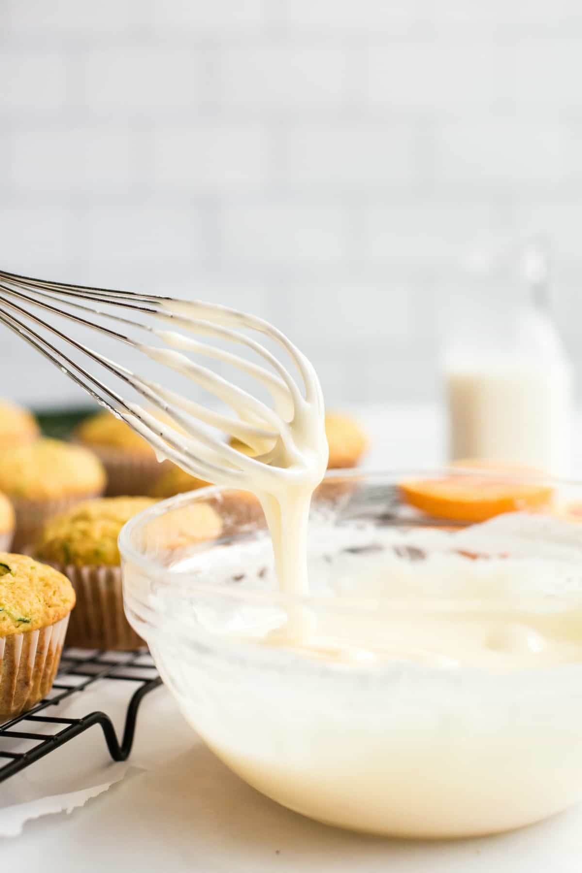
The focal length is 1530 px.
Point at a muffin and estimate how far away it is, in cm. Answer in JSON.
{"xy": [102, 561], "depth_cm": 70.3}
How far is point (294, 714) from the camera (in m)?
0.537
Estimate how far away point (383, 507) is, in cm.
67.9
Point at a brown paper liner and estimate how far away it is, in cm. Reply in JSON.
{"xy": [39, 516], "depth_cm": 84.4}
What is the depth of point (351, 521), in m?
0.676
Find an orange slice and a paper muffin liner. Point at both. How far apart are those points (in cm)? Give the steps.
Orange slice: at (476, 493), depth ≈ 67.7 cm
Paper muffin liner: at (126, 471), depth ≈ 94.6 cm
Difference in the image plane ≈ 18.4 cm
Depth difference = 94.6 − 67.7 = 26.9 cm
Straight-line distance = √(difference in the image plane² + depth difference²) = √(18.4² + 26.9²) = 32.6 cm
